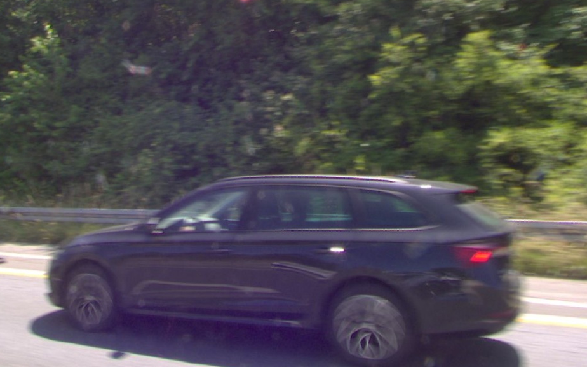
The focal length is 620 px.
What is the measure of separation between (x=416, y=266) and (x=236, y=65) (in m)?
14.6

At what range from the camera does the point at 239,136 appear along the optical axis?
54.1 feet

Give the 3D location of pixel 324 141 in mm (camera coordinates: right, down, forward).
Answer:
(641, -884, 13972)

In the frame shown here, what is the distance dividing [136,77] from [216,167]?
558 cm

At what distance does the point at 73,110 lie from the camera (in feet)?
57.7

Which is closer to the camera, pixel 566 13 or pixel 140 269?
pixel 140 269

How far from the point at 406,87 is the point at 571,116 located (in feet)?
10.1

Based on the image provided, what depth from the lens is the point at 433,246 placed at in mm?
4846

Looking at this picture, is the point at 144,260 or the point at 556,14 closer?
the point at 144,260

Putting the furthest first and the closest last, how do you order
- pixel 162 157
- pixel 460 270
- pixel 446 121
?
pixel 162 157 → pixel 446 121 → pixel 460 270

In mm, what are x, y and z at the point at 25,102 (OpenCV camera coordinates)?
(-8659, -2532, 19141)

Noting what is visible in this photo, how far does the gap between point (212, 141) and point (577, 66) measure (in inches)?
327

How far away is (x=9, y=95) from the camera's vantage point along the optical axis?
19.6m

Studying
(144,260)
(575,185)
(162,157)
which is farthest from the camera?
(162,157)

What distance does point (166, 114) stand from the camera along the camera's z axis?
16079 millimetres

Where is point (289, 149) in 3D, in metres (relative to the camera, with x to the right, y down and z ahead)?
(-0.14, -0.77, 14.62)

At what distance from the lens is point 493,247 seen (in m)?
4.78

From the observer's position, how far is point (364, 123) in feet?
46.9

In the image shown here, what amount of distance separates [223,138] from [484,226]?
10.5 m

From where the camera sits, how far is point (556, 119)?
43.7 ft

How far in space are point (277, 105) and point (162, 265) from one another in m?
10.1

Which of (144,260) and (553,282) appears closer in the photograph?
(553,282)

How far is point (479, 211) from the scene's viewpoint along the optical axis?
498 centimetres
